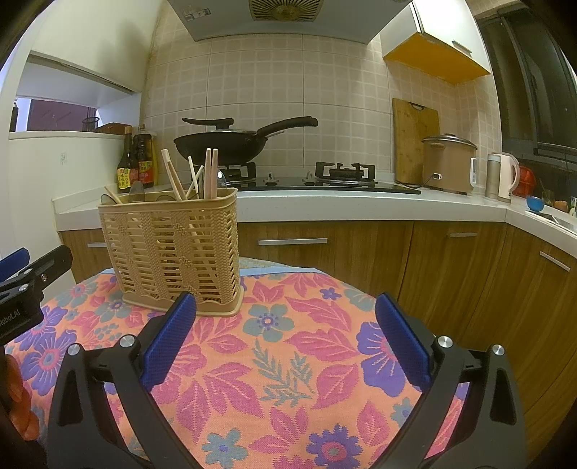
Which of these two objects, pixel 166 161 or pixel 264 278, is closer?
pixel 166 161

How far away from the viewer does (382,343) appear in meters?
0.209

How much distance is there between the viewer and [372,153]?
0.991 m

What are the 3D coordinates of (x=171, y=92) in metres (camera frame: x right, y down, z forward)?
(-0.572, -0.699, 0.817)

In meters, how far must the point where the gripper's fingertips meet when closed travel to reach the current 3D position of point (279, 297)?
0.176

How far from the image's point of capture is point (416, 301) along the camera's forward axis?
567mm

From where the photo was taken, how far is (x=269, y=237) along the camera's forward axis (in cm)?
46.2

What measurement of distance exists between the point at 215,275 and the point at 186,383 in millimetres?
125

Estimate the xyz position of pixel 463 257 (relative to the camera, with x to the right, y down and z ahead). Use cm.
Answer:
(55.3, 7.2, 53.4)

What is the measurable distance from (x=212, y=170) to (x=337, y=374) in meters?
0.224

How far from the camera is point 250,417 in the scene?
132 mm

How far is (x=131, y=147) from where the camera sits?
701mm

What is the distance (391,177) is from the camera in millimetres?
1025

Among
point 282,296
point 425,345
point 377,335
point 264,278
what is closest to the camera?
point 425,345

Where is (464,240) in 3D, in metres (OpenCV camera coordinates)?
(0.534, 0.016, 0.513)

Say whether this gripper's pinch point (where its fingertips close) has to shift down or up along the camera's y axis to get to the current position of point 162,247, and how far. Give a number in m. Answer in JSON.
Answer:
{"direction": "up", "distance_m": 0.022}

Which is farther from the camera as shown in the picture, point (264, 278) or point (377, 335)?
point (264, 278)

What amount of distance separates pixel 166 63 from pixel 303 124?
3.049ft

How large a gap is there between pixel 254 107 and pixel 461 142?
915mm

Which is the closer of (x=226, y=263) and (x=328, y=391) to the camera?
(x=328, y=391)

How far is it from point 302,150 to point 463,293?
905 mm

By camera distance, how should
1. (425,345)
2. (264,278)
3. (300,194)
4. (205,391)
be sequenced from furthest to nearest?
(300,194)
(264,278)
(205,391)
(425,345)

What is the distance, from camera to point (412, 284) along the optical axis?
0.546m

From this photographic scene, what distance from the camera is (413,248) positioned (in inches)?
19.98

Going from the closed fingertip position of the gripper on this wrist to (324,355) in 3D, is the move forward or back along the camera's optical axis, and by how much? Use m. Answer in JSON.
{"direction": "forward", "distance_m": 0.072}

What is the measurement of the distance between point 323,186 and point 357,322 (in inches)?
14.06

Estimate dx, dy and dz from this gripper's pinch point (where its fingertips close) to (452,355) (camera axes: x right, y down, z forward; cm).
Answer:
(5.5, 0.4, -7.8)
